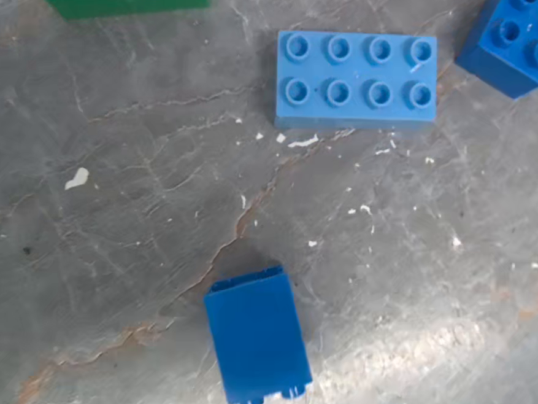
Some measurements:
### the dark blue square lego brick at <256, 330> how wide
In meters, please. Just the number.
0.031

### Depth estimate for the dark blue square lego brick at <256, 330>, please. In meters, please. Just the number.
0.147

